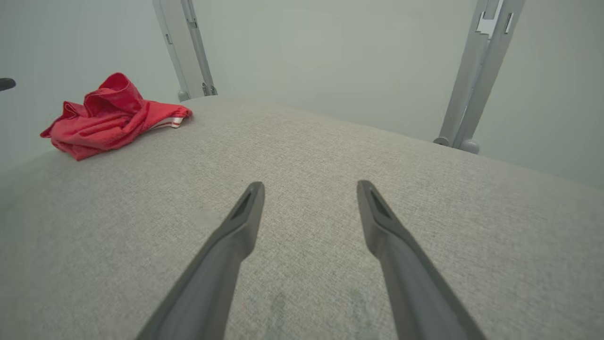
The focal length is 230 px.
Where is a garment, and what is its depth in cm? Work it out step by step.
Location: (111, 115)
Opposite edges: (102, 83), (124, 146)
Size in pixels = sqrt((124 - 102)^2 + (146 - 83)^2) = 67 px
True size ≈ 9.8 cm
Depth = focal length * true size / size in pixels = 230 * 9.8 / 67 = 33.6 cm
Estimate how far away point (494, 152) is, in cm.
47.8
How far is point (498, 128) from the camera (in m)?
0.456
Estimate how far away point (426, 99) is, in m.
0.511
